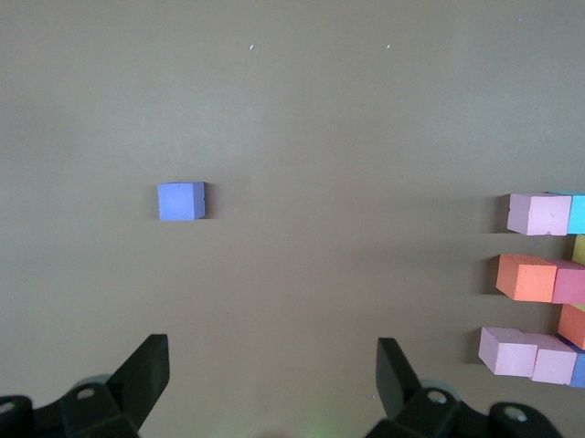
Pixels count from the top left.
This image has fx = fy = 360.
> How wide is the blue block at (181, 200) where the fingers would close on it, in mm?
72 mm
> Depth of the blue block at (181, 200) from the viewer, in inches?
22.5 in
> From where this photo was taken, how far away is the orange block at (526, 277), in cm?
56.2 cm
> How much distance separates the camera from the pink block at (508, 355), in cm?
58.6 cm
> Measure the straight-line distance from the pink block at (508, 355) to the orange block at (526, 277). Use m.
0.136 m
